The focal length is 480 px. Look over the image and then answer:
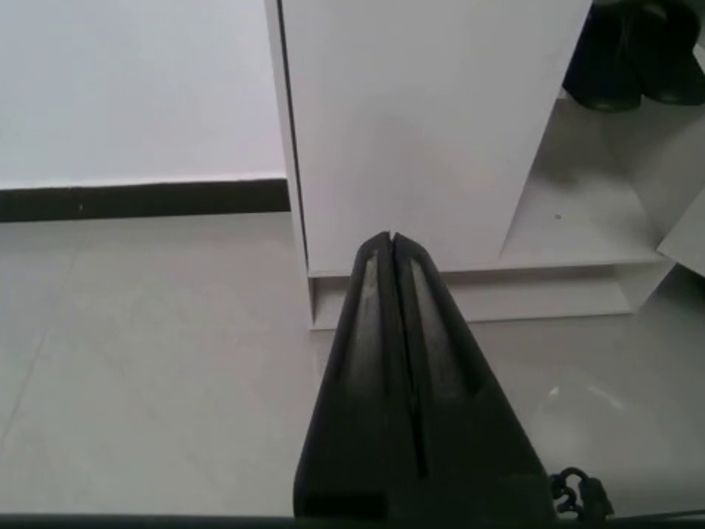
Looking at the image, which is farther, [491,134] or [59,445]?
[59,445]

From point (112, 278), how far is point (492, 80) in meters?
0.50

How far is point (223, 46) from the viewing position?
506 mm

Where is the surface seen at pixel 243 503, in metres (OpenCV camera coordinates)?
(-0.107, 0.231, 0.456)

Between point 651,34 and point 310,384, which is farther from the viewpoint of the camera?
point 310,384

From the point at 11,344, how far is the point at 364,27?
0.53m

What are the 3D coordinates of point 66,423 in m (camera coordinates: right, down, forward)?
(-0.302, 0.168, 0.496)

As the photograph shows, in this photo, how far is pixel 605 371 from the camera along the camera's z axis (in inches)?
21.66

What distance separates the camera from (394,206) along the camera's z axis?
415 millimetres

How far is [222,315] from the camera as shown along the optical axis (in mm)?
575

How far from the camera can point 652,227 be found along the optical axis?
0.51 meters

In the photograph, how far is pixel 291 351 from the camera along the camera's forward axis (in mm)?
551

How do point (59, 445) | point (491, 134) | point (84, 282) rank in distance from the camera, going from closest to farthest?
point (491, 134) → point (59, 445) → point (84, 282)

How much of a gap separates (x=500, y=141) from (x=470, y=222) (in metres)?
0.09

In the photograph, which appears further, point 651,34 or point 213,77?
point 213,77

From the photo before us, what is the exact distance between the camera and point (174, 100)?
21.56 inches

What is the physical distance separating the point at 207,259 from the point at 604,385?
50.2cm

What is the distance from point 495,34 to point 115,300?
51.0 cm

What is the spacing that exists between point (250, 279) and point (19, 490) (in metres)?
0.32

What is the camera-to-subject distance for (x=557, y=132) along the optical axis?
59.8 cm

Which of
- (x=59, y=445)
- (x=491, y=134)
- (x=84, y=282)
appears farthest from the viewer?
(x=84, y=282)

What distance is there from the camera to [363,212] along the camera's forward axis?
416 millimetres

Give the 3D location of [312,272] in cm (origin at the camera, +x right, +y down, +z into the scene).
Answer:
(-4.1, 0.8, 47.1)
